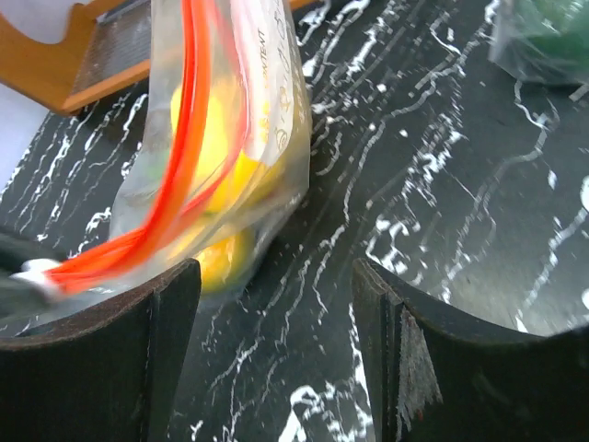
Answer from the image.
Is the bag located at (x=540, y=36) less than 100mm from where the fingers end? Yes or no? no
